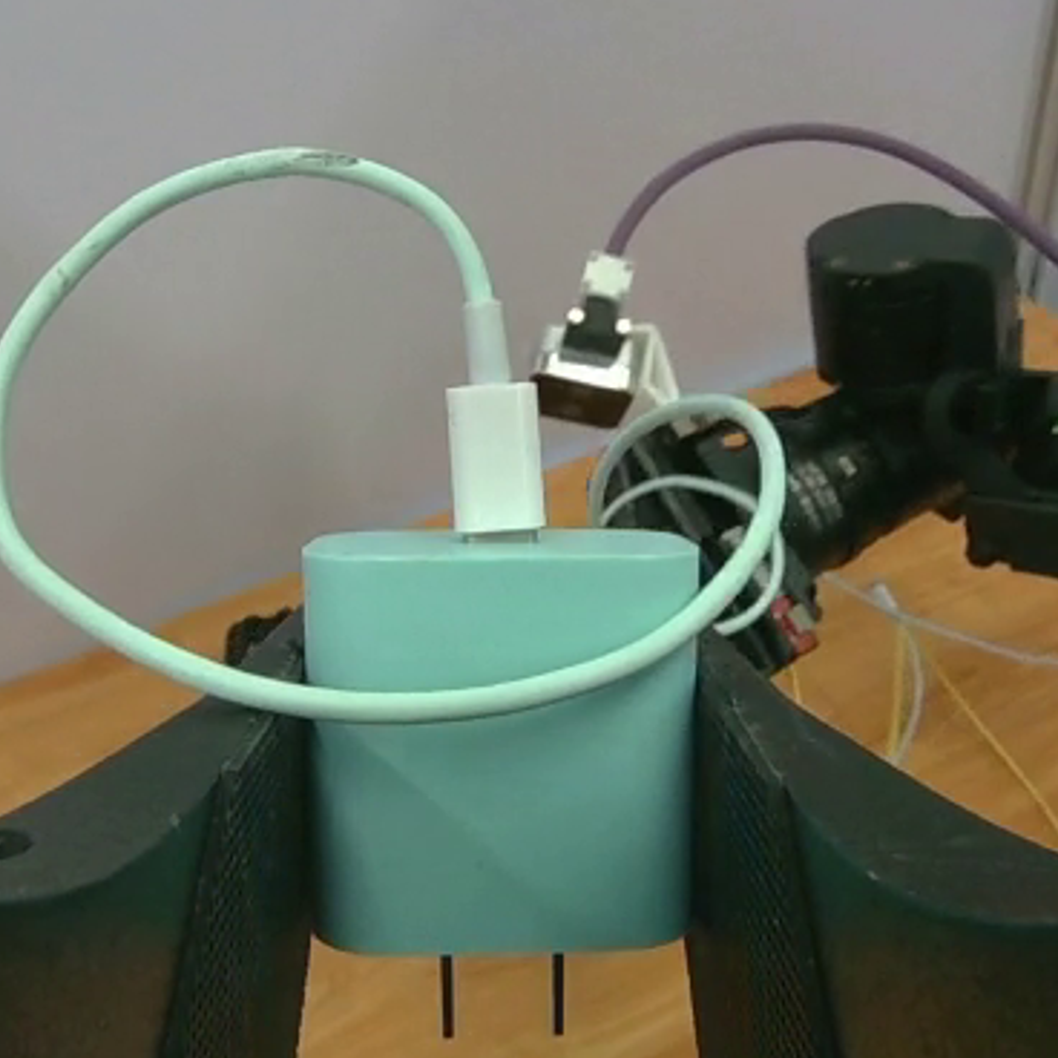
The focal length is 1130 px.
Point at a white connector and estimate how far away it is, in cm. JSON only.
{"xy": [495, 447], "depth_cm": 12.0}
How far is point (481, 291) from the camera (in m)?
0.123
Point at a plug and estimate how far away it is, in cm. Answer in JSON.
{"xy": [495, 751], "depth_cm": 11.0}
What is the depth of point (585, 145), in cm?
76.5
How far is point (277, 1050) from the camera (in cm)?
10.8
